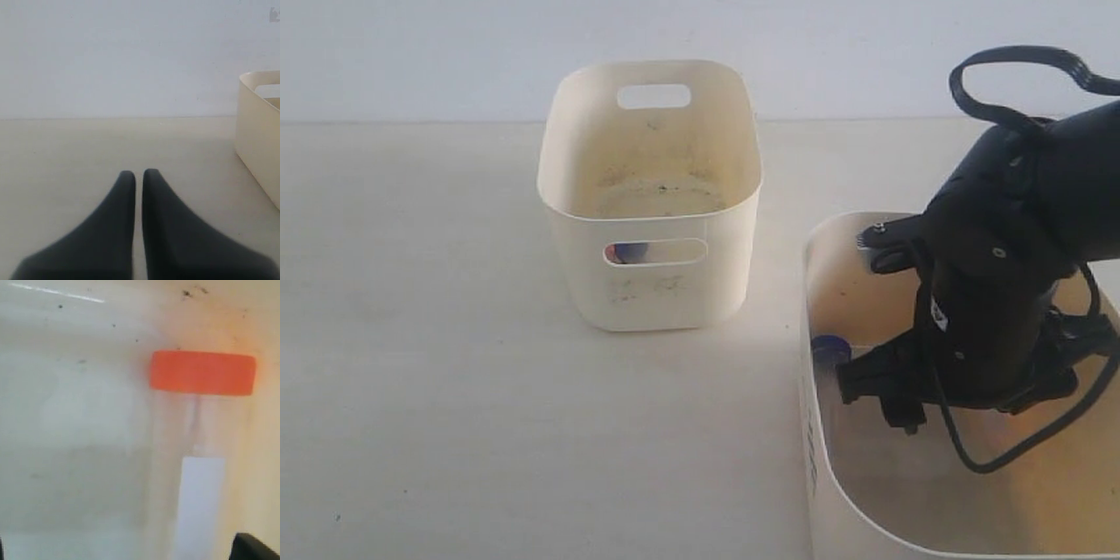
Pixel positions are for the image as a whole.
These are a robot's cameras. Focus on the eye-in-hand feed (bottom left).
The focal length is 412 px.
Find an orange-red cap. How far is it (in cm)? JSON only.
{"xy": [203, 372], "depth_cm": 13.0}
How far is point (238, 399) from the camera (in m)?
0.152
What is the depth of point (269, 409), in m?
0.139
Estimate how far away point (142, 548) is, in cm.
16.1
